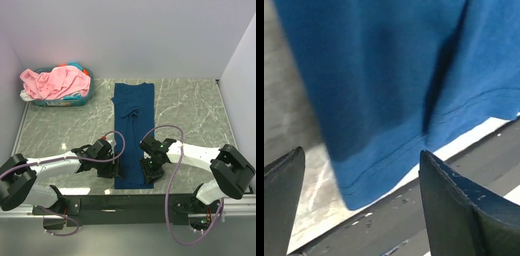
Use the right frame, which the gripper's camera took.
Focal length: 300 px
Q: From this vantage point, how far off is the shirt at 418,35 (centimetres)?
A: Roughly 14.6cm
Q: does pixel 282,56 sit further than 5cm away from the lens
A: Yes
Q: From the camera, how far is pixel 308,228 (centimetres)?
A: Roughly 18.7cm
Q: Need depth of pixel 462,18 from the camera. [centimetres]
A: Roughly 15.3cm
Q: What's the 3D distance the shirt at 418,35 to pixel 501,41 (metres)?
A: Roughly 0.056m
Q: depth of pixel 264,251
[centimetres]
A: Roughly 9.8cm
